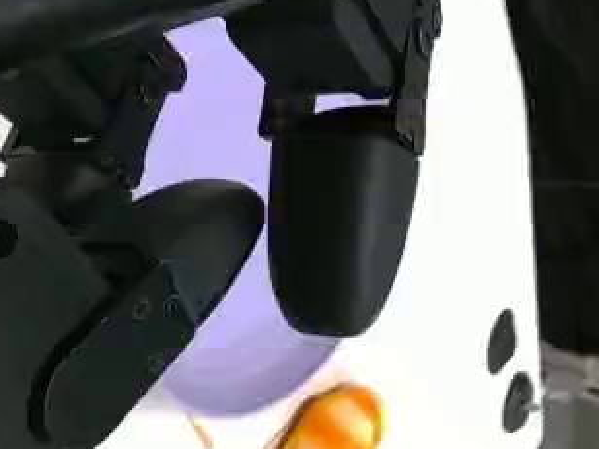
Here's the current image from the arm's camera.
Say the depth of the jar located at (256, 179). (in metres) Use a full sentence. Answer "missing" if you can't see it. missing
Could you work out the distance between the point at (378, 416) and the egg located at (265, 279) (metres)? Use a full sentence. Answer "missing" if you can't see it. missing
Find the plate. Give the pixel, then the depth in metres. Answer "missing" if you can't see it. (244, 366), 0.366 metres
